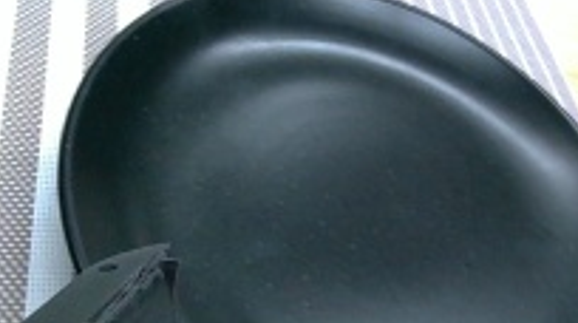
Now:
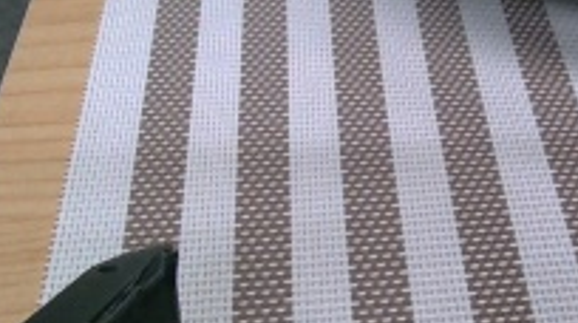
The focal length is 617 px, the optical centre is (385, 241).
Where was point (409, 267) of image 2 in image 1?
out of view
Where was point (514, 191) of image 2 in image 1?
out of view
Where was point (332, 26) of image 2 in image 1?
out of view
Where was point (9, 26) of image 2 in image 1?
out of view
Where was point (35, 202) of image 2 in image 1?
out of view
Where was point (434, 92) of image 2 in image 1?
out of view
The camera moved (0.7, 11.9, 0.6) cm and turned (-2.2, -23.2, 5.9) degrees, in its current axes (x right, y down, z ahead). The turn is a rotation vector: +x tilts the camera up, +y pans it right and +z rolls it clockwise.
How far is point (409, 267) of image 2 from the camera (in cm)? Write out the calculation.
Same point in image 1: out of view, so can't triangulate
Depth by eye ≈ 12.3 cm
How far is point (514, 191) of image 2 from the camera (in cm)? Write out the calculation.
Same point in image 1: out of view, so can't triangulate
Depth by eye ≈ 13.3 cm
